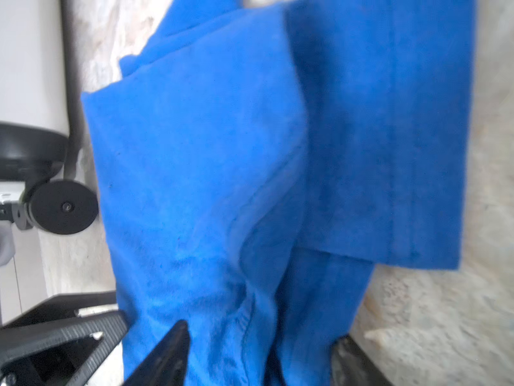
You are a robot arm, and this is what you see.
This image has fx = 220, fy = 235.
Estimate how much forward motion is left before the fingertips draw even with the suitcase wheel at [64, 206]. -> 15.7 cm.
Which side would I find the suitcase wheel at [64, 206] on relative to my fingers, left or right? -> Left.
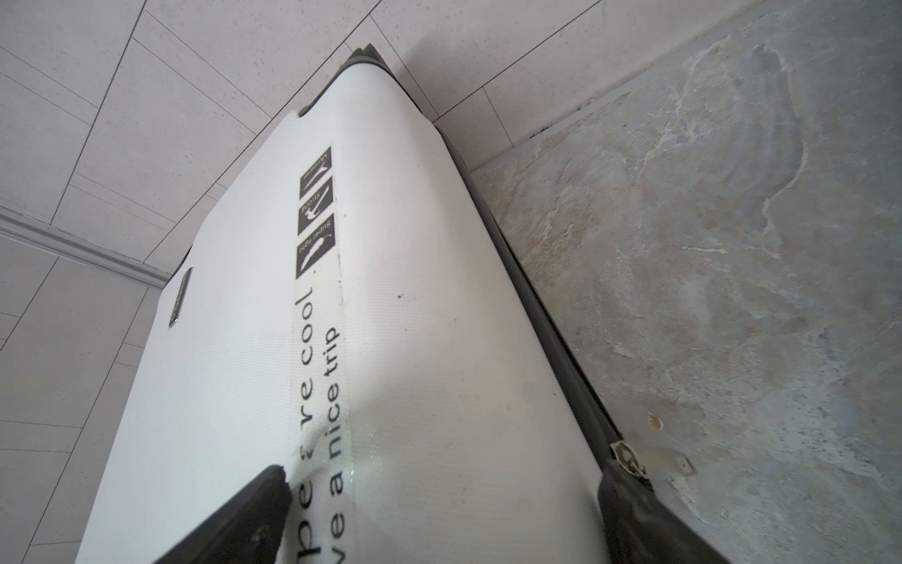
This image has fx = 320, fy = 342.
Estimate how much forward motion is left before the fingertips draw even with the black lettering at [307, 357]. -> 3.4 cm.
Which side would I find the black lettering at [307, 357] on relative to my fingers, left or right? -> Left.
